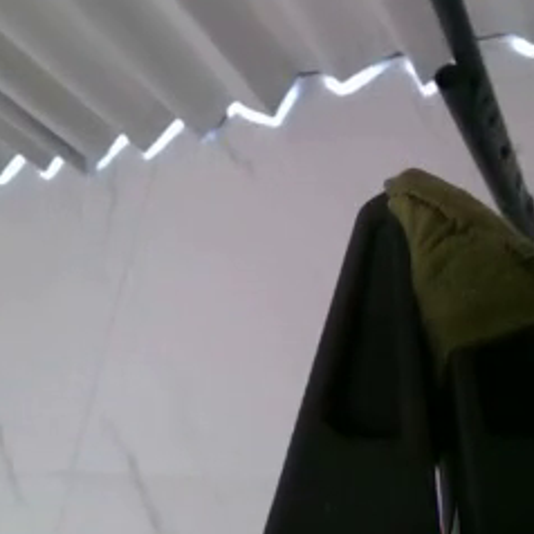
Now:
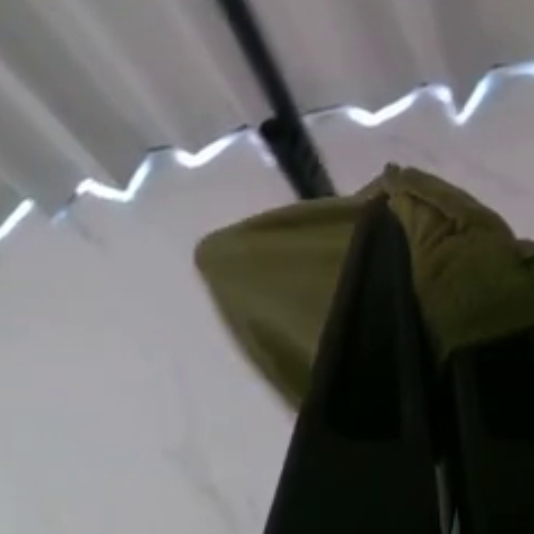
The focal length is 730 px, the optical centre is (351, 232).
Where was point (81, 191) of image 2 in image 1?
[232, 114]
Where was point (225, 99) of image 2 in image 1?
[380, 26]
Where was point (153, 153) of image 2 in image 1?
[302, 78]
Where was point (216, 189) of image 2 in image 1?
[365, 118]
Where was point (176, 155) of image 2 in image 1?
[324, 82]
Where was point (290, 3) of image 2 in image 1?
out of view
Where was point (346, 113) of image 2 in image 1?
[509, 43]
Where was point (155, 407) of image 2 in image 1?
[295, 334]
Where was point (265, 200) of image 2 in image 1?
[418, 133]
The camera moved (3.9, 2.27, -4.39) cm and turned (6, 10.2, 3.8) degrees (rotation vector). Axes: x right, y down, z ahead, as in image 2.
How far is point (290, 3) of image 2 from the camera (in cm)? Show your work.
In image 1: out of view, so can't triangulate
Depth by eye ≈ 136.4 cm
